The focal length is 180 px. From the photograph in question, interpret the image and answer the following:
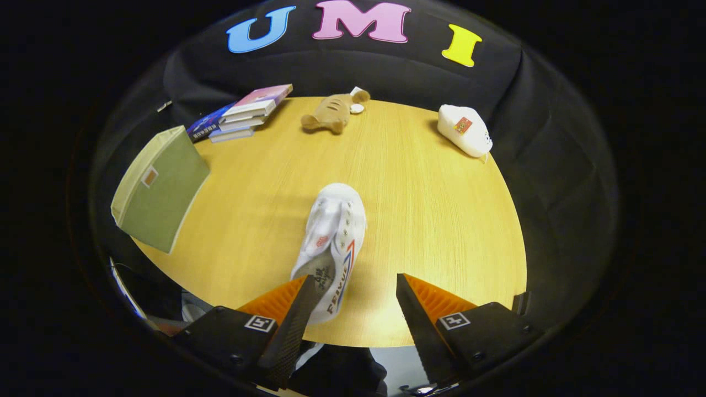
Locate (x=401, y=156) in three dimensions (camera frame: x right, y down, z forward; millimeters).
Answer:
(103, -132, 408)

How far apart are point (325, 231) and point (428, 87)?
759 mm

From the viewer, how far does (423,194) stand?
34.8cm

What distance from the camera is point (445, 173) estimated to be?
1.271 ft

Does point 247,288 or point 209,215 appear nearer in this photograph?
point 247,288

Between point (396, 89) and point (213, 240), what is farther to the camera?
point (396, 89)

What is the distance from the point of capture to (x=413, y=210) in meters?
0.326

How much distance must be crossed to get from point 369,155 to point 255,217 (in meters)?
0.290

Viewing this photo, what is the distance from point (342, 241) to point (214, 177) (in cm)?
39.1

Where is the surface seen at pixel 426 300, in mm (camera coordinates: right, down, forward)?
(44, 70, 96)

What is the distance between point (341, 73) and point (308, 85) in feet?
0.504

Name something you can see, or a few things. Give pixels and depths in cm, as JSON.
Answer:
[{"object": "round wooden table", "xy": [430, 220], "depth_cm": 31.5}, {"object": "stacked books", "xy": [245, 113], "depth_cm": 36.9}, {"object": "white shoe", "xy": [333, 242], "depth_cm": 21.9}]

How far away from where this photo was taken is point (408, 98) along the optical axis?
2.044 ft

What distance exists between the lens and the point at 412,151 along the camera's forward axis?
0.422 meters

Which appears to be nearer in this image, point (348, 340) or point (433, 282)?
point (348, 340)

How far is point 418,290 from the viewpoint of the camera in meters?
0.111

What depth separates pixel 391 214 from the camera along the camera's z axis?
319 mm

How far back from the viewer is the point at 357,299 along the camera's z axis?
23.4cm
